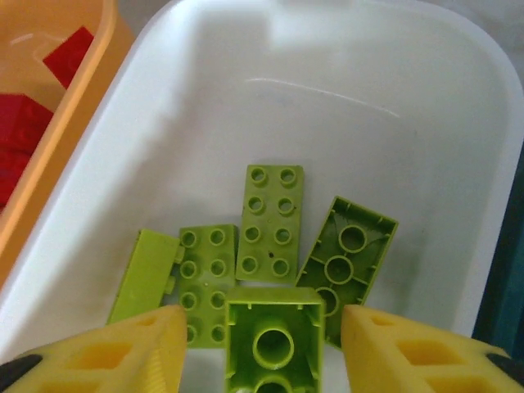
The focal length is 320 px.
**Question:** Reading the image from its left edge, does the lime plastic brick at [342, 264] come later than the lime green lego at [148, 280]? Answer in JSON.
**Answer:** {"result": "yes"}

**Question:** Of the gripper's right or left sides in the wrist camera view, which one has the lime green lego at [148, 280]? Answer in JSON.
**Answer:** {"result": "left"}

